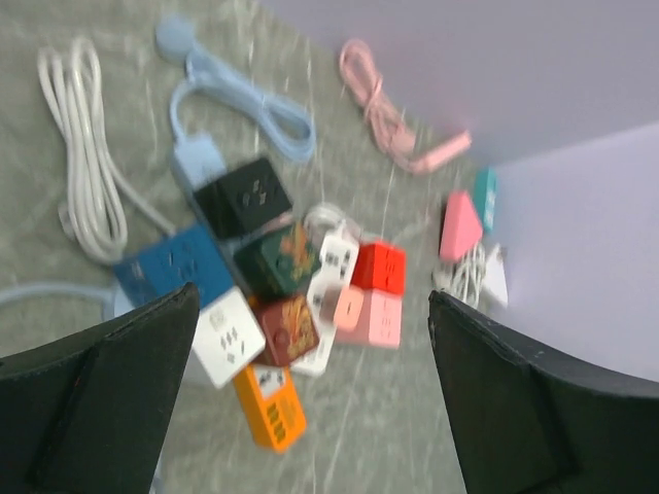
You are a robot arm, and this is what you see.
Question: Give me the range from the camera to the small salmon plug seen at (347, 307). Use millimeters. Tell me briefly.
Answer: Maybe 418 millimeters.

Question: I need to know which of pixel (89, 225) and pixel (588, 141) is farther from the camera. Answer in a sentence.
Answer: Pixel (588, 141) is more distant.

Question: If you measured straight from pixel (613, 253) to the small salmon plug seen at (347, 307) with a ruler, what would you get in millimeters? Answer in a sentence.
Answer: It's about 641 millimeters.

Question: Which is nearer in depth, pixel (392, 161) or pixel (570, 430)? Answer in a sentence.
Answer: That would be pixel (570, 430).

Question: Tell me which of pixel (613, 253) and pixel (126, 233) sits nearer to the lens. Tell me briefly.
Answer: Should be pixel (126, 233).

